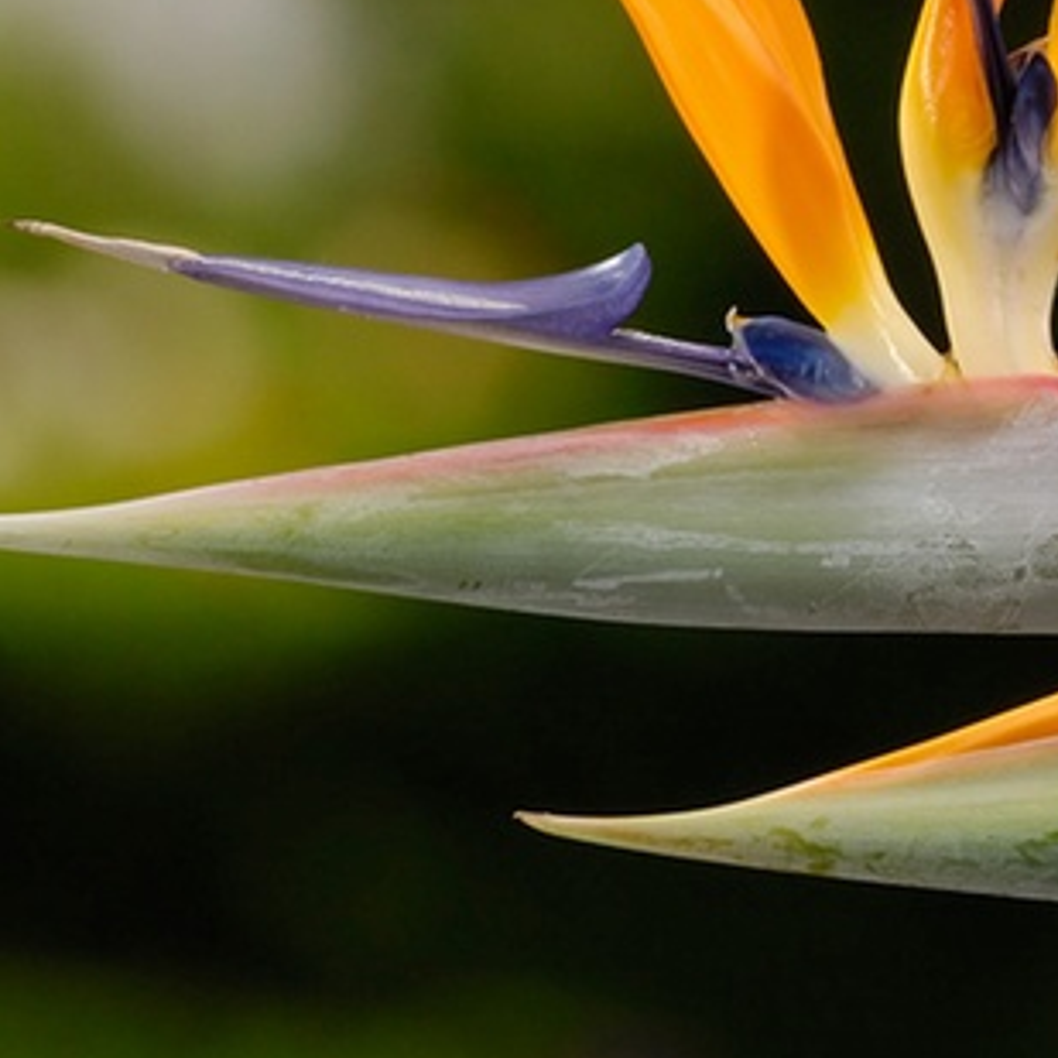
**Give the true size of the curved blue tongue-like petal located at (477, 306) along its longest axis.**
90 millimetres

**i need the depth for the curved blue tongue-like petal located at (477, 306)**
482 millimetres

